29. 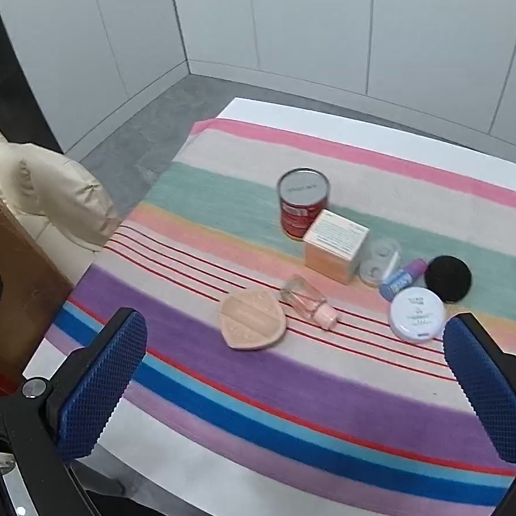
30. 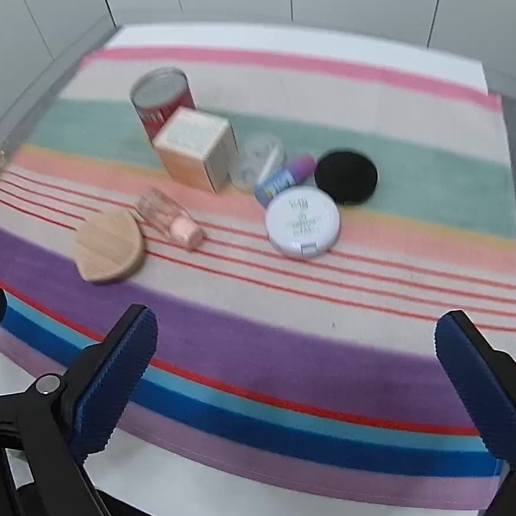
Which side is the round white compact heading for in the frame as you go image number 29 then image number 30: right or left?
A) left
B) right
A) left

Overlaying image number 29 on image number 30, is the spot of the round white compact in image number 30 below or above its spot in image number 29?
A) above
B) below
A) above

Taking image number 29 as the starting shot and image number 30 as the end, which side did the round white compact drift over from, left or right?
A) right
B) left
A) right

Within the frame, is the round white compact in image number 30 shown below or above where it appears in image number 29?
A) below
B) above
B) above

